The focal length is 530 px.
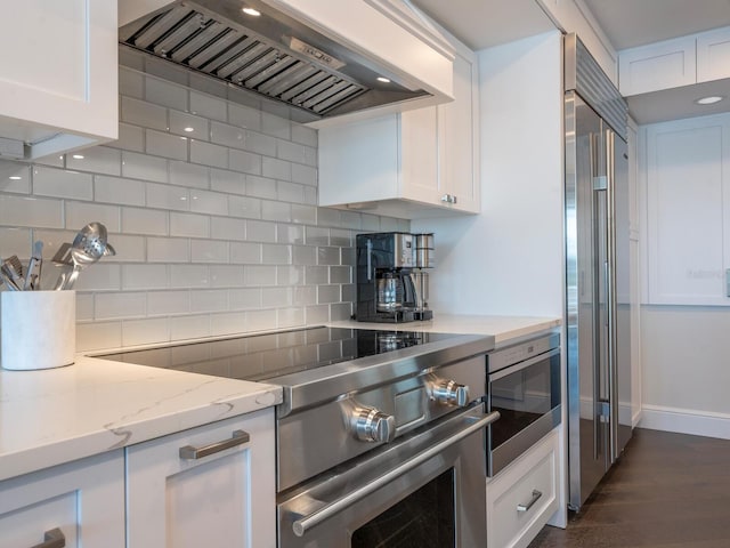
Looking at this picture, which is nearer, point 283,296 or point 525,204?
point 283,296

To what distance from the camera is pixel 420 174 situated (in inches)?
80.7

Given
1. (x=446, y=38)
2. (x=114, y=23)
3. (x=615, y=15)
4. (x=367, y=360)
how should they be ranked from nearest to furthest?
1. (x=114, y=23)
2. (x=367, y=360)
3. (x=446, y=38)
4. (x=615, y=15)

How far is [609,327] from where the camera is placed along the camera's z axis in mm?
2766

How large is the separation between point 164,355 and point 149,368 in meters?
0.23

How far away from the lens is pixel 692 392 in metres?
3.68

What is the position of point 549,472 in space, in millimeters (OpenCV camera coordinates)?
(781, 839, 2238)

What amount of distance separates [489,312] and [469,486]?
107 centimetres

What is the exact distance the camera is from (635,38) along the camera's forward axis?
3.04 meters

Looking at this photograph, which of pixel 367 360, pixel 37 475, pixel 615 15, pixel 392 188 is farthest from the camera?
pixel 615 15

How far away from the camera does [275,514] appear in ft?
3.00

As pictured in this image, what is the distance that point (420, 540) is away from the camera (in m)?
1.36

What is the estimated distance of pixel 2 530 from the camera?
583mm

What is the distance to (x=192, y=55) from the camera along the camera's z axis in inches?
57.2

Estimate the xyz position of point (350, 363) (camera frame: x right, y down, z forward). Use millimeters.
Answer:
(-32, 201, 1187)

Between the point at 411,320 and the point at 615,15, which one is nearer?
the point at 411,320

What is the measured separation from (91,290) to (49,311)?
10.9 inches

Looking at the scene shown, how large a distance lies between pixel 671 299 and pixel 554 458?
208cm

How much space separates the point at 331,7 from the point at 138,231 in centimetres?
78

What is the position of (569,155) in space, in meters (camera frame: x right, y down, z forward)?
(0.91, -0.52, 2.34)

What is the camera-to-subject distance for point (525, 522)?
78.7 inches

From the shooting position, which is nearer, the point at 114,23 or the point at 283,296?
the point at 114,23

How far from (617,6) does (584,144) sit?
2.64ft
